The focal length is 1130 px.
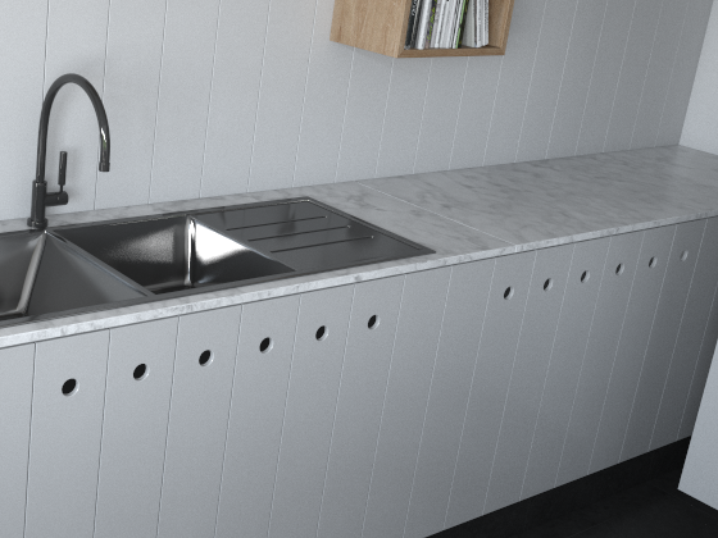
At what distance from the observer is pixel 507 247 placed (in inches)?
109

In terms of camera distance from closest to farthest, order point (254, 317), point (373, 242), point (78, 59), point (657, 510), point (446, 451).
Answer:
1. point (254, 317)
2. point (78, 59)
3. point (373, 242)
4. point (446, 451)
5. point (657, 510)

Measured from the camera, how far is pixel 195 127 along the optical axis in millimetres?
2716

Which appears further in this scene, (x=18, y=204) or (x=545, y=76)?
(x=545, y=76)

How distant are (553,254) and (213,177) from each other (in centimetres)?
87

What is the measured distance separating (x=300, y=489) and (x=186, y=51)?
1043 mm

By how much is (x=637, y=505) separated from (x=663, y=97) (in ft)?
4.68

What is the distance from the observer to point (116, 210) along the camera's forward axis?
2.61 meters

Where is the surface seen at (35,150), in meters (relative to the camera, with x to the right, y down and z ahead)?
(-0.71, -0.26, 2.43)

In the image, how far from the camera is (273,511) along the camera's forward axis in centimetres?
250

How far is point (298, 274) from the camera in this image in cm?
236

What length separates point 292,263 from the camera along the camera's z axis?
2.43m

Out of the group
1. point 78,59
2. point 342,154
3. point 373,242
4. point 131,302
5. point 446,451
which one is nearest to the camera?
point 131,302

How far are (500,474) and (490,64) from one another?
119cm

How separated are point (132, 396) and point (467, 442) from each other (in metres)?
1.10

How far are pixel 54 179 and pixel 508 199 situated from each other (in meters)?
1.30

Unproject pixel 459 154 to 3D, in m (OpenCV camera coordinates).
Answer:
(0.29, -0.34, 3.44)

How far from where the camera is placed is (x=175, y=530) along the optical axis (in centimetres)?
231

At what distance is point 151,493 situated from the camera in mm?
2226

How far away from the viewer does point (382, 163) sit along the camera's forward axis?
10.6ft

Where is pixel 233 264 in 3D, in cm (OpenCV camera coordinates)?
(-28, -1, 255)

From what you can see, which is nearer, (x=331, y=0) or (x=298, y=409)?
(x=298, y=409)

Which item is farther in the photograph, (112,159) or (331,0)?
(331,0)
